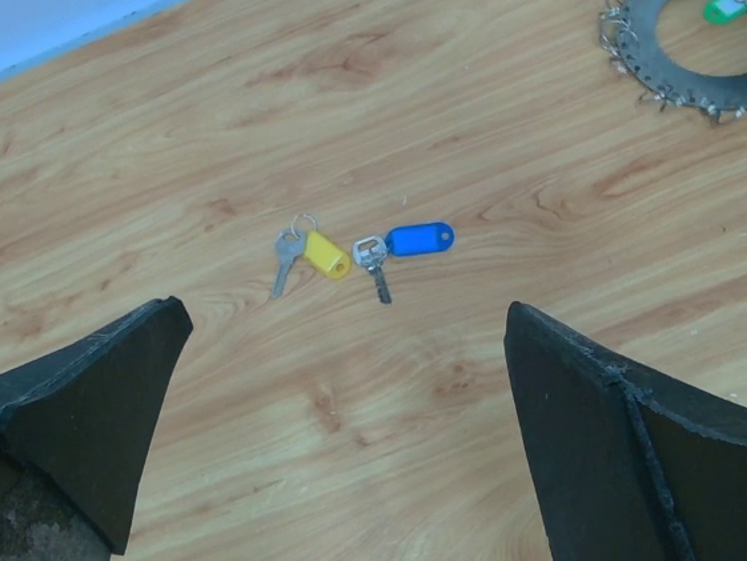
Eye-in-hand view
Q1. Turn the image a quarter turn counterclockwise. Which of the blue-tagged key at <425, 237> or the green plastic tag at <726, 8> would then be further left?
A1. the green plastic tag

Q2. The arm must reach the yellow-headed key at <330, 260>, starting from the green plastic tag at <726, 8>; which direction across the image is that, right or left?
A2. left

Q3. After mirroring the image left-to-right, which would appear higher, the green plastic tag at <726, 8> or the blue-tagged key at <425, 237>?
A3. the green plastic tag

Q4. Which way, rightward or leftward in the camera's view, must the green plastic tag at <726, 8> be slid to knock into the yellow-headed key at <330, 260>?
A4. leftward

